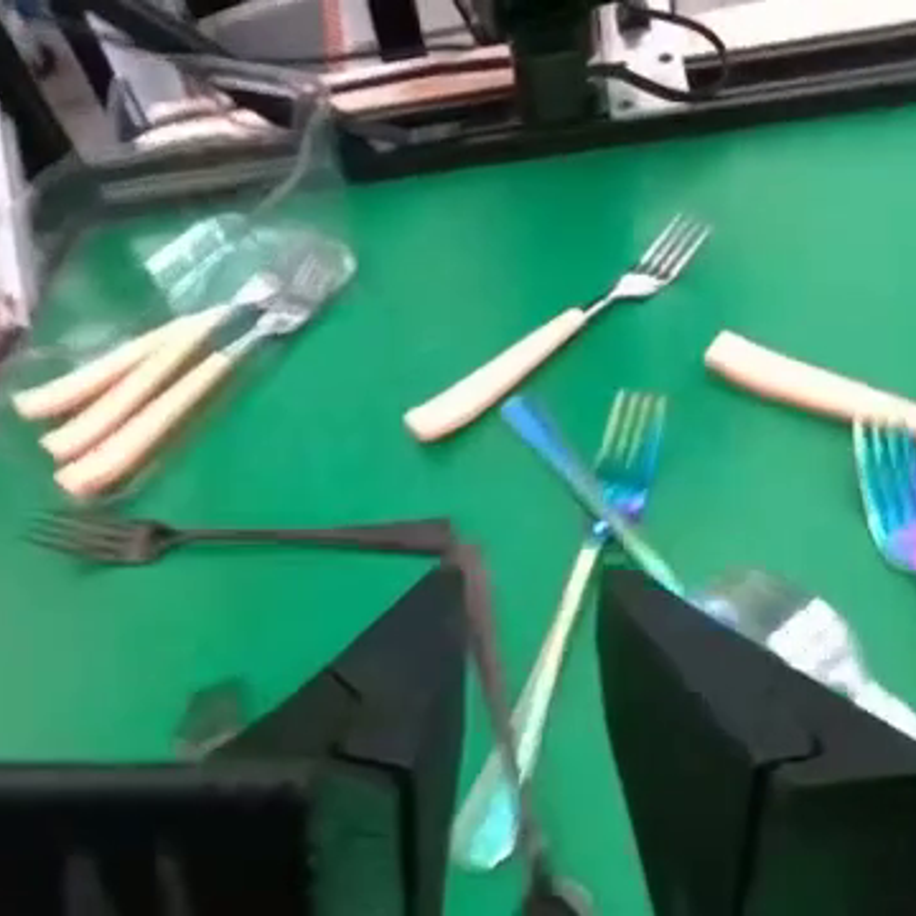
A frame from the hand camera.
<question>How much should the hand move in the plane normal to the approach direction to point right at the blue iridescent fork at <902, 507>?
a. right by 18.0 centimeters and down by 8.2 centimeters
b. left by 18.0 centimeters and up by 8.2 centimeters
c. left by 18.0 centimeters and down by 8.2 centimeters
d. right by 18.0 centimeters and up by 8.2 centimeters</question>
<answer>a</answer>
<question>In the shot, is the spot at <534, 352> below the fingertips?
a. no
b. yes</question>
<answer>a</answer>
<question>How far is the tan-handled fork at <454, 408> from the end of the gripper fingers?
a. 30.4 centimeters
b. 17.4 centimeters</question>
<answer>a</answer>
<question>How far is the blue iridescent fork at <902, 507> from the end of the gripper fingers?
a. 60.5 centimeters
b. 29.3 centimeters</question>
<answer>b</answer>
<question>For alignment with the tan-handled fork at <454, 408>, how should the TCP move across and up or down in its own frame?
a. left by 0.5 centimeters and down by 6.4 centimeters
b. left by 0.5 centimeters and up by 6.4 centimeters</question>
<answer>a</answer>
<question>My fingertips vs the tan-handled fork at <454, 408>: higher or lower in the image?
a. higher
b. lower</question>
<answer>b</answer>
